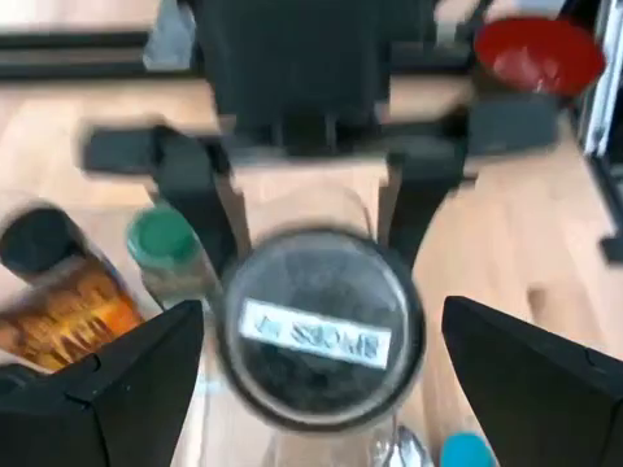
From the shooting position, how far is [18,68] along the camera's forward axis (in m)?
0.44

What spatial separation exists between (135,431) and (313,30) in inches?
3.82

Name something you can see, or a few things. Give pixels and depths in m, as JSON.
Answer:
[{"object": "green-capped bottle", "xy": [164, 247], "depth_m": 0.235}, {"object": "black-capped bottle", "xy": [38, 240], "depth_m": 0.223}, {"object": "orange-labelled jar", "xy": [51, 318], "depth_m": 0.216}]

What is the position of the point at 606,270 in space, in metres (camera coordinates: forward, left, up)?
(0.350, -0.235, -0.030)

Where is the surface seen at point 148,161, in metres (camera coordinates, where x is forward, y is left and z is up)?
(0.160, 0.064, 0.028)

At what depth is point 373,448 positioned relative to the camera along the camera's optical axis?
0.28 meters

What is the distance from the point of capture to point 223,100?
11.3cm

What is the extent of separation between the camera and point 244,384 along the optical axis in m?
0.11

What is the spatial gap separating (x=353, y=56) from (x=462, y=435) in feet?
0.87

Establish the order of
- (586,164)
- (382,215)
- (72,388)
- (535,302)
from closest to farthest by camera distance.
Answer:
(72,388) → (382,215) → (535,302) → (586,164)

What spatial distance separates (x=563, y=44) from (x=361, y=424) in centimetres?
43.0

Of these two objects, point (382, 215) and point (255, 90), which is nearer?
point (255, 90)

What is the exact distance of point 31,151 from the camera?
1.335 ft

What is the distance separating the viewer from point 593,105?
1.341 feet

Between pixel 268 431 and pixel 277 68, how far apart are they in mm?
255

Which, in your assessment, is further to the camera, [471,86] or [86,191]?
[471,86]

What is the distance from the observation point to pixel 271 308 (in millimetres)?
111

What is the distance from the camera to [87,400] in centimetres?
5.6
